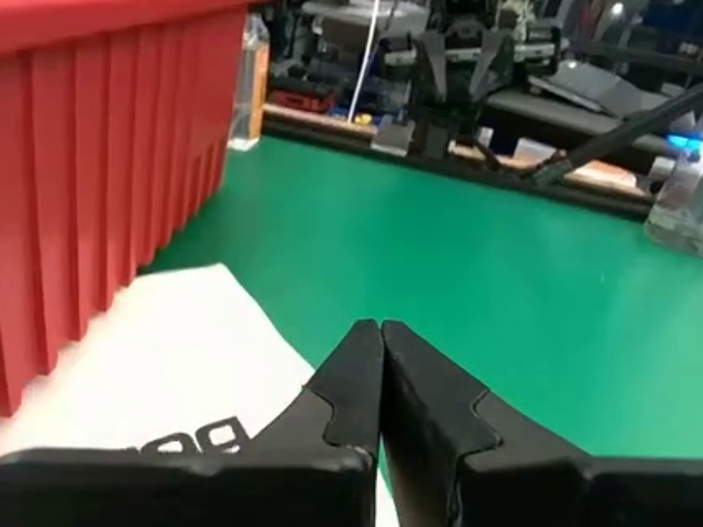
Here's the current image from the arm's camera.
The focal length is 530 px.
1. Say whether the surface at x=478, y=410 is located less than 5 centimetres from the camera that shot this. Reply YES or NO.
NO
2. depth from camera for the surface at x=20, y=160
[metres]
0.204 metres
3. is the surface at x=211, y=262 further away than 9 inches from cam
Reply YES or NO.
YES
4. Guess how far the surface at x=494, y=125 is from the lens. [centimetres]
104.0 centimetres
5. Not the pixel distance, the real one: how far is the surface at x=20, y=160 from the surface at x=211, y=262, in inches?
9.2 inches
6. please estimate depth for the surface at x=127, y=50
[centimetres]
27.0 centimetres
